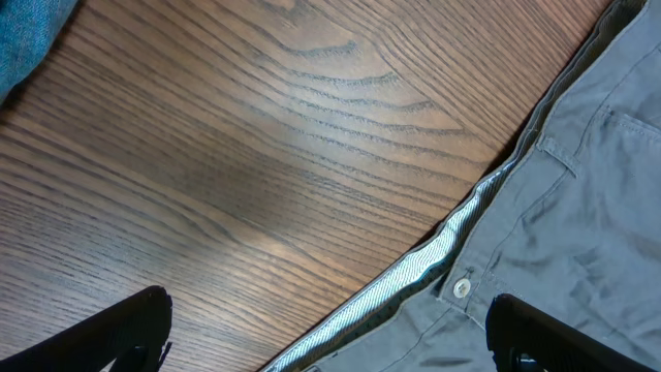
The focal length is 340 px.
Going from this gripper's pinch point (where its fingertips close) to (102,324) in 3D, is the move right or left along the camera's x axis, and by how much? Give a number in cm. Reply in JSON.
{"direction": "left", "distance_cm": 4.6}

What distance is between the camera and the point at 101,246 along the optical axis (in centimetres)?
18.1

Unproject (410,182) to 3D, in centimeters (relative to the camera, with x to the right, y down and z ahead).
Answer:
(5.2, -0.3, 22.2)

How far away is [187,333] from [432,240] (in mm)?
172

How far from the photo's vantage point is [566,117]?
0.800 ft

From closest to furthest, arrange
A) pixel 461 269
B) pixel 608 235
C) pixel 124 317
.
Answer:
pixel 124 317 < pixel 461 269 < pixel 608 235

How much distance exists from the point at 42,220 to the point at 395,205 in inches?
7.77

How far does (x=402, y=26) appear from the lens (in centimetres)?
19.4

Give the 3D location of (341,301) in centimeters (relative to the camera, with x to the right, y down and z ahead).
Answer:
(0.7, 7.9, 23.3)

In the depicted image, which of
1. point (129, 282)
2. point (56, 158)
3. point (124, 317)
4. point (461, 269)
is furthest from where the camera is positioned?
point (461, 269)

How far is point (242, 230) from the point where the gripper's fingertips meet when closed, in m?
0.117

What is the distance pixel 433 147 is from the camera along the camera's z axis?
0.220 m

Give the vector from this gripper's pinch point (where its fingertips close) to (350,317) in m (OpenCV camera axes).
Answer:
(0.014, 0.059, 0.141)

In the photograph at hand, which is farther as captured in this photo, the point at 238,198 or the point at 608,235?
the point at 608,235

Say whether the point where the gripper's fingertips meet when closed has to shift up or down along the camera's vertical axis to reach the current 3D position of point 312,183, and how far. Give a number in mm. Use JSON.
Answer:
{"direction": "up", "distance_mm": 36}

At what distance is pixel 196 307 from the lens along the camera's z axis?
205 mm

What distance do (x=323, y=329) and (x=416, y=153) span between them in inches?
5.34

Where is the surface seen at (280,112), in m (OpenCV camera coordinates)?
(-0.029, -0.042, 0.188)

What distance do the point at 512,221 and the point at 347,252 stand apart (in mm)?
133

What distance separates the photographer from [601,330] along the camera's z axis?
32.0 cm

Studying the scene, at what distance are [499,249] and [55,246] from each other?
0.948 feet

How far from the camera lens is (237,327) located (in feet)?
0.708

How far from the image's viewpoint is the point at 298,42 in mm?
181

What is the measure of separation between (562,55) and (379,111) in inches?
5.50

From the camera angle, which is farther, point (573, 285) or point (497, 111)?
point (573, 285)

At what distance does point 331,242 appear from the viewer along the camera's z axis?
0.715ft

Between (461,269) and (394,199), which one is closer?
(394,199)
